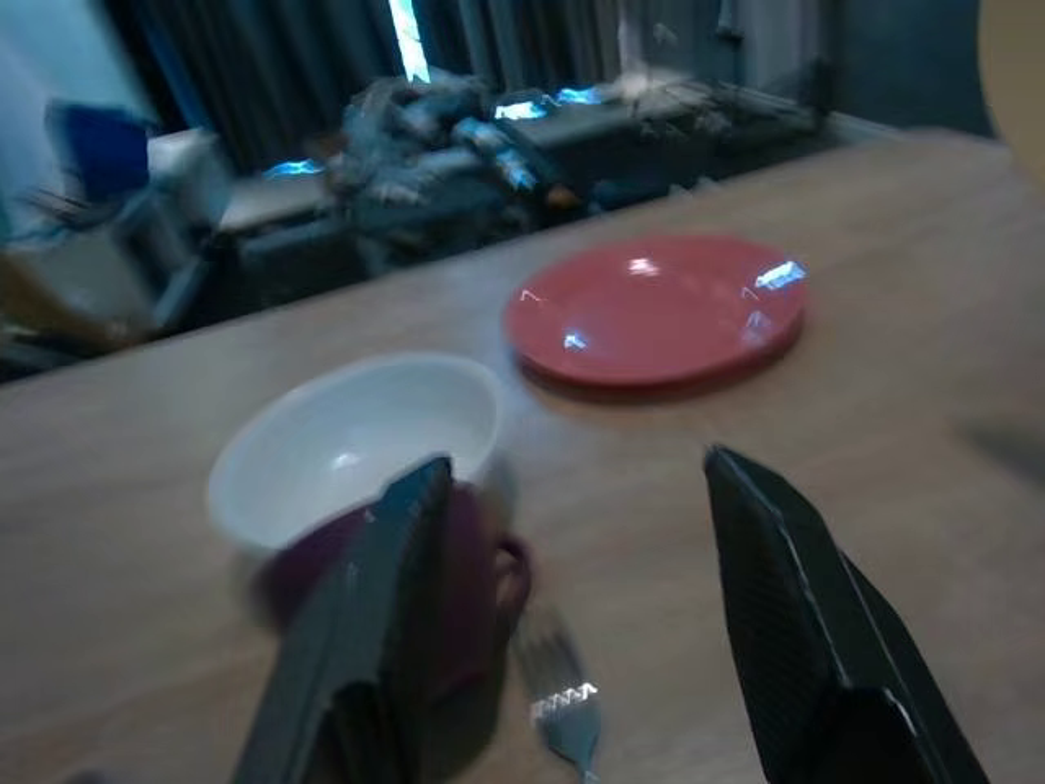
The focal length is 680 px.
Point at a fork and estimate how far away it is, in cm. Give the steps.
Location: (564, 709)
Endpoints: (530, 704), (597, 688)
Apparent size = √((597 - 530)² + (704 - 688)²) = 69 px
True size ≈ 2.7 cm
Distance = focal length × true size / apparent size = 680 × 2.7 / 69 = 26.6 cm
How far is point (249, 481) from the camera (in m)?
0.369
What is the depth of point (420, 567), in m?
0.085
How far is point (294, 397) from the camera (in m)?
0.416
